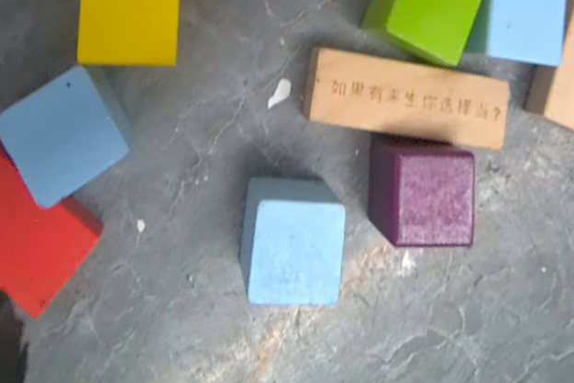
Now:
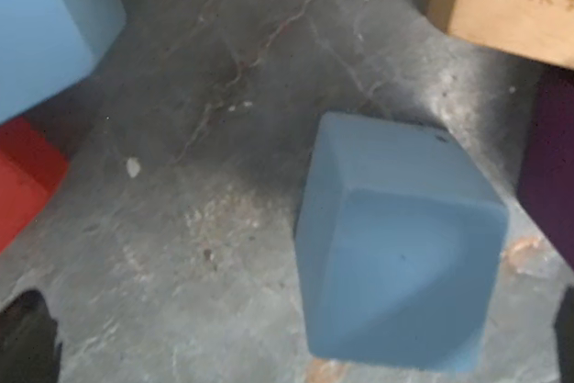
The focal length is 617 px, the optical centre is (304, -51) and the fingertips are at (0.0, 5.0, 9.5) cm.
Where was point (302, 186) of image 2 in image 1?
[241, 225]
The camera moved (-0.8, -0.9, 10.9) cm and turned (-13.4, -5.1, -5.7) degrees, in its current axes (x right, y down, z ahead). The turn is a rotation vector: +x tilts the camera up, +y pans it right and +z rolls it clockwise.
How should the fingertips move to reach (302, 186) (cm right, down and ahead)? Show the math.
Match in image 1: (241, 225)
Lens distortion: small, but non-square pixels can throw off triangulation
Depth ≈ 13.1 cm
Right of the camera ≈ -0.1 cm
Down from the camera ≈ 4.7 cm
From the fingertips = (right, down, depth) − fingertips = (-0.1, 4.7, 13.1) − (0.0, 5.0, 9.5) = (-0.1, -0.3, 3.6) cm
Between the fingers? no
